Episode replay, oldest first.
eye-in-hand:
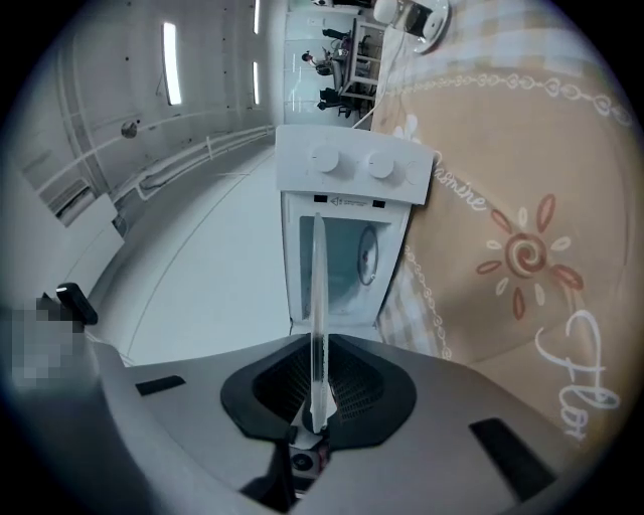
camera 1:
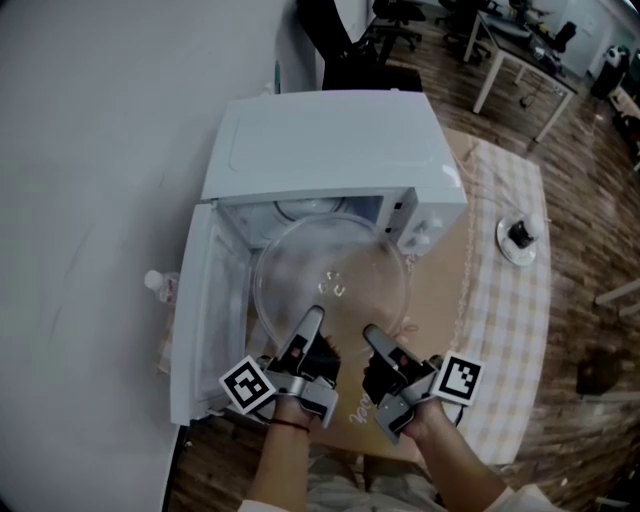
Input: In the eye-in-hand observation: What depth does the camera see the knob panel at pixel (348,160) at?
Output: 18.9 cm
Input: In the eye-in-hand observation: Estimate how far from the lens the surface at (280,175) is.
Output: 20.0 cm
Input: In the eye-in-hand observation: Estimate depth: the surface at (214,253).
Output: 102.4 cm
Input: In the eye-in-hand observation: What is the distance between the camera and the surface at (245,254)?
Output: 103.3 cm
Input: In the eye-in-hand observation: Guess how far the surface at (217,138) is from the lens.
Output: 185.2 cm
